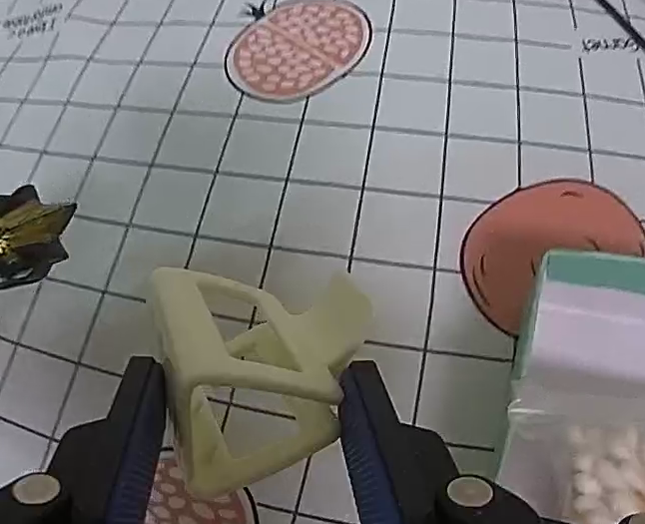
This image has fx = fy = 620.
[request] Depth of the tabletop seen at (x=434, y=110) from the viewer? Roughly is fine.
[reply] Approx. 237 millimetres.
